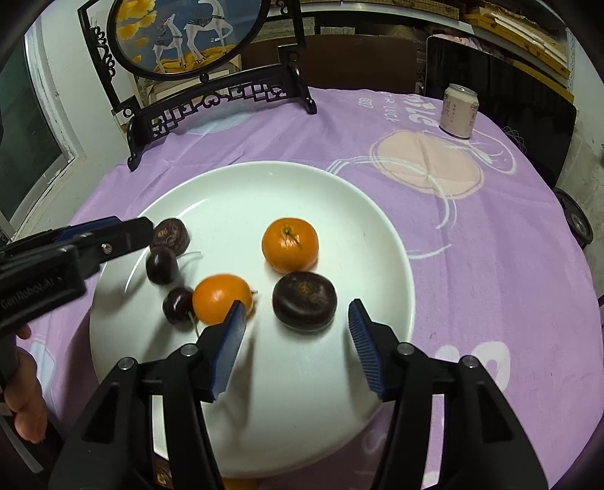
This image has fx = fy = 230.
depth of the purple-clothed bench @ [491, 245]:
0.17 metres
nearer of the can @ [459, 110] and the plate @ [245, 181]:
the plate
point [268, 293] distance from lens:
0.17 metres
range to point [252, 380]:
0.13 metres
